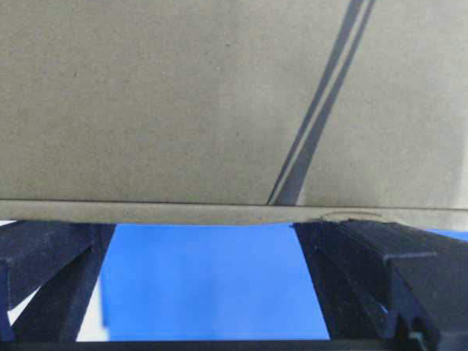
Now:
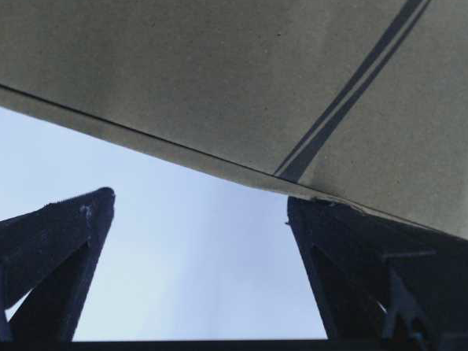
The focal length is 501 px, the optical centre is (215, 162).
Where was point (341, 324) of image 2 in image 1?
on the gripper
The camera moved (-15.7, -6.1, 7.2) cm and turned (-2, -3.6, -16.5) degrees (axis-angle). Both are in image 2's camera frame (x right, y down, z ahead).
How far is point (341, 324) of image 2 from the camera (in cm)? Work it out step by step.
Same point in image 1: it moves with the camera, so can't triangulate
Depth by eye ≈ 12.3 cm
